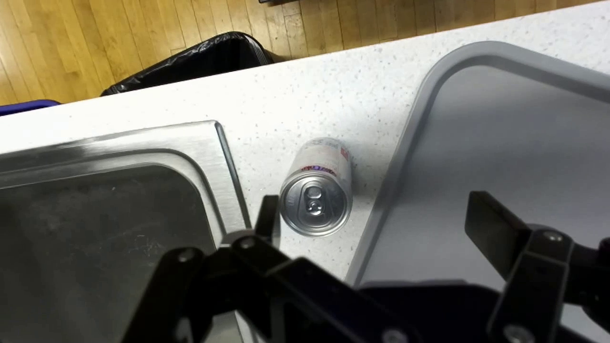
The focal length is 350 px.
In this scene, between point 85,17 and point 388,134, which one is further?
point 85,17

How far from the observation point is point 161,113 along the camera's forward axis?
36.1 centimetres

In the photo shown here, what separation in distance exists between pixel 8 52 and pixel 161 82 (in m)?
0.95

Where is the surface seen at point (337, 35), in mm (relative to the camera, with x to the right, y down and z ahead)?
(94, -429, 1134)

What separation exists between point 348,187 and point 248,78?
15.6 cm

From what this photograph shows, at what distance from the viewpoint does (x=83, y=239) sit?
57.2cm

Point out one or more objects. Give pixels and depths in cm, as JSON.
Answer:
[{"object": "tabletop", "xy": [305, 104], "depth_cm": 34.3}, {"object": "tray", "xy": [505, 143], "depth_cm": 33.3}, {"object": "silvery can", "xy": [316, 191], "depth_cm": 25.7}]

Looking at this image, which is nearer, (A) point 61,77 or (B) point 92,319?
(B) point 92,319

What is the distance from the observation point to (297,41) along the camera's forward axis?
1.15 metres

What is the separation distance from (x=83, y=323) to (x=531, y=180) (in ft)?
2.42

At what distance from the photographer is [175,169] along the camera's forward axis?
0.38 metres

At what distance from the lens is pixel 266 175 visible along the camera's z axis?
370 millimetres

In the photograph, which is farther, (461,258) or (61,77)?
(61,77)

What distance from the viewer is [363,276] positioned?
0.39m

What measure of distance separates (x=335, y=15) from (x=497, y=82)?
0.90 m

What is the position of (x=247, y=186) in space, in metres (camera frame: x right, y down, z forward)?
(-0.066, 0.020, 0.376)

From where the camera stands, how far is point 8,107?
117.6 cm

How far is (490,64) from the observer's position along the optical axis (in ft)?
1.02
